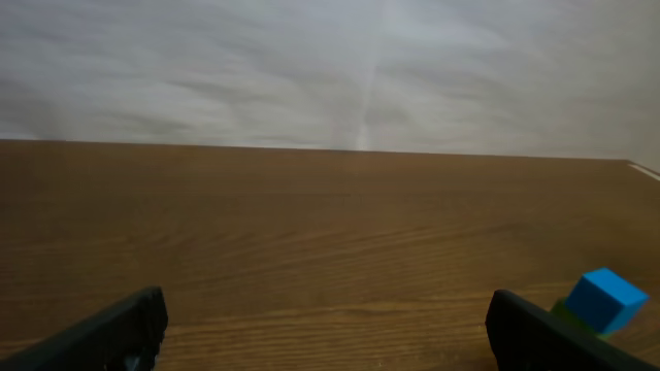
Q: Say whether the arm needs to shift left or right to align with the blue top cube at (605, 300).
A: Right.
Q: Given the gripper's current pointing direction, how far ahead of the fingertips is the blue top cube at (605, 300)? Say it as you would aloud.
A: One hundred twelve millimetres.
